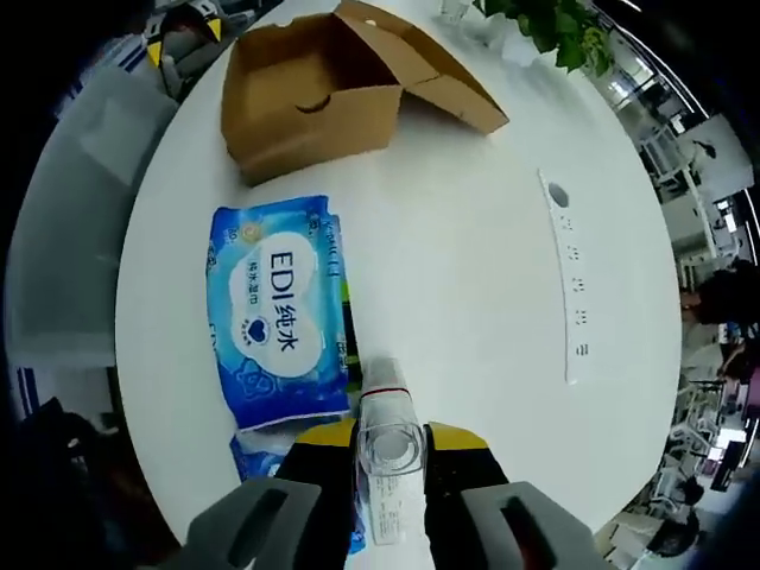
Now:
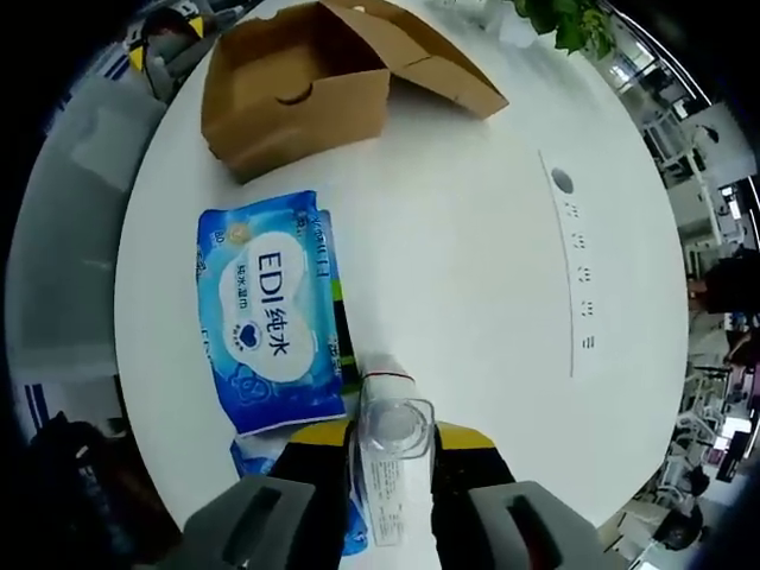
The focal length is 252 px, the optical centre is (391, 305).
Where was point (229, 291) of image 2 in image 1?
[240, 287]
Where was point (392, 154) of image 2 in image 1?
[399, 166]
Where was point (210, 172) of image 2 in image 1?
[224, 172]
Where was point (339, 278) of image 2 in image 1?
[346, 280]
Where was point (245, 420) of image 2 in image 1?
[248, 415]
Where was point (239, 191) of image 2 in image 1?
[251, 192]
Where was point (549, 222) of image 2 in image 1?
[545, 235]
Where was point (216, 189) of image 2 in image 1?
[229, 189]
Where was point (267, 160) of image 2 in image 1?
[281, 164]
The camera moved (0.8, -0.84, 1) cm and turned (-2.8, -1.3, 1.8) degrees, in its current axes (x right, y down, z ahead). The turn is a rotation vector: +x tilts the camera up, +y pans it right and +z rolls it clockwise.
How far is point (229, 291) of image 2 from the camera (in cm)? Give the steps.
Match in image 1: (240, 287)
Lens distortion: too large to triangulate
Depth ≈ 15.9 cm
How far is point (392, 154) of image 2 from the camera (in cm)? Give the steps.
Match in image 1: (399, 166)
Lens distortion: too large to triangulate
Depth ≈ 21.8 cm
